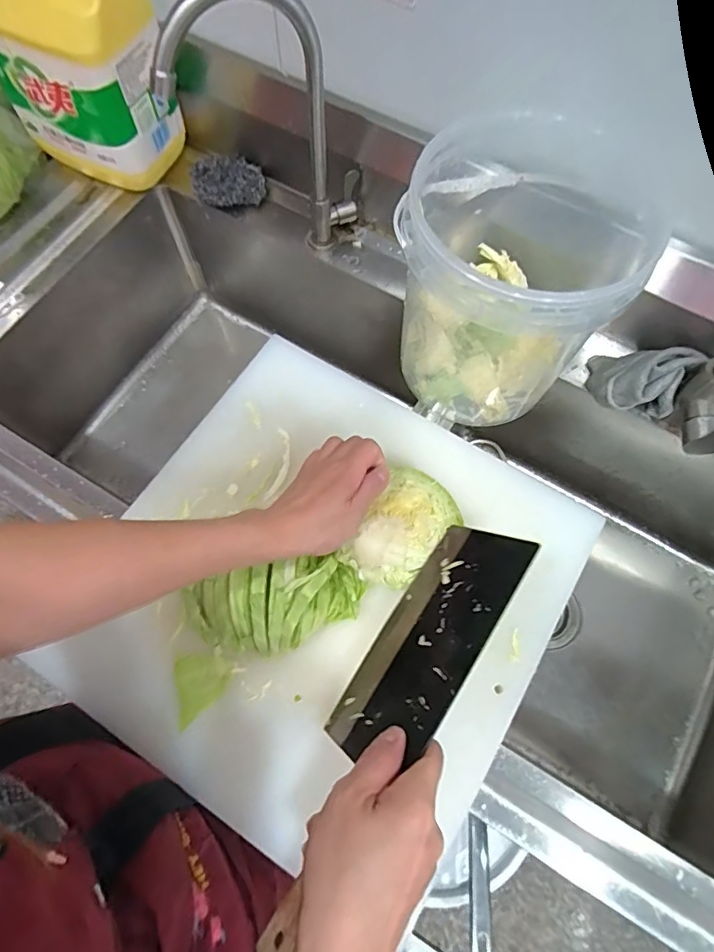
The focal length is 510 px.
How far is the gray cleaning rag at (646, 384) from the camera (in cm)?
59.4
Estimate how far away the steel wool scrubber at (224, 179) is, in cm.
71.9
